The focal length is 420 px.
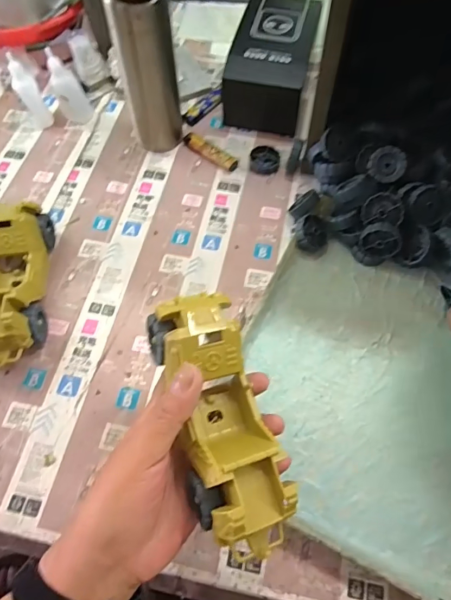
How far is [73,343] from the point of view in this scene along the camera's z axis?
0.426m

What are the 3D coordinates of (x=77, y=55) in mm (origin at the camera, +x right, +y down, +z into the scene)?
(-198, -329, 567)

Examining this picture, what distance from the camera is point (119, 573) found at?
0.249 metres

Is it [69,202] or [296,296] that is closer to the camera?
[296,296]

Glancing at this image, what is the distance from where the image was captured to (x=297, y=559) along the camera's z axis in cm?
33.4

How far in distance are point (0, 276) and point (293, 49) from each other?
0.430m

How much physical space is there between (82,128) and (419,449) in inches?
21.56

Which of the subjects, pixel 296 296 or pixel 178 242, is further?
pixel 178 242

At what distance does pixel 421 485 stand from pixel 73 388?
324mm

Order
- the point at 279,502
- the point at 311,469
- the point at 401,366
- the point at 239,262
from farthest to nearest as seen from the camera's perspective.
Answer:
the point at 239,262
the point at 401,366
the point at 311,469
the point at 279,502

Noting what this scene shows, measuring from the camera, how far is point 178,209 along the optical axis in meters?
0.501

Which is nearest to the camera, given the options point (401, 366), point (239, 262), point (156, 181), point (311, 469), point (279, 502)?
point (279, 502)

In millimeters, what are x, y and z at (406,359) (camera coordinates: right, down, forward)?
(176, 57, 402)

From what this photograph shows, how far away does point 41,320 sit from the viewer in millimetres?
418

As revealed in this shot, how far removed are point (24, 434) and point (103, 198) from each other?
0.279 m

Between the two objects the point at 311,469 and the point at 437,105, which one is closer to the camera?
the point at 311,469

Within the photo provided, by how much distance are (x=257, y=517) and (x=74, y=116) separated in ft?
1.775

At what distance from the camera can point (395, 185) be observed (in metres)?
0.437

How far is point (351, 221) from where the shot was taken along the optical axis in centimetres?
44.1

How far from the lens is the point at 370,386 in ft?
1.284

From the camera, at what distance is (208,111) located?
57.1 cm

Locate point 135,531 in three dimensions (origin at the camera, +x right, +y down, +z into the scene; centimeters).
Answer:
(-5.3, 13.6, 24.7)

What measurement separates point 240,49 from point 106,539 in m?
0.522
